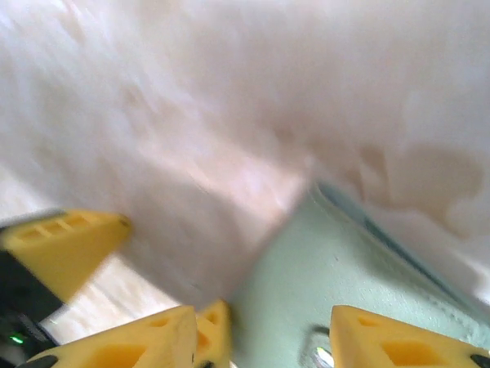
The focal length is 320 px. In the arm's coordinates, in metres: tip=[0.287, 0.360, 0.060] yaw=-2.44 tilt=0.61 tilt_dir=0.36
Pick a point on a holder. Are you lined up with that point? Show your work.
Holder: pixel (351, 262)
Going straight down, the gripper lands at: (320, 266)
Error right in the picture ≈ 0.012 m
Error up in the picture ≈ 0.005 m
Picture right, in the arm's axes = (cos(yaw), sin(yaw)) = (cos(-2.44), sin(-2.44)) = (-0.764, -0.645)
Picture up, in the arm's axes = (-sin(yaw), cos(yaw)) = (0.645, -0.764)
Move = error right × picture right + error up × picture up = 0.012 × (-0.764, -0.645) + 0.005 × (0.645, -0.764) = (-0.006, -0.012) m
Target = tip + move = (0.287, 0.360) + (-0.006, -0.012) = (0.281, 0.348) m
Length of the move = √((-0.006)² + (-0.012)²) = 0.013 m
Lined up (within 0.02 m)? 0.013 < 0.02, so yes
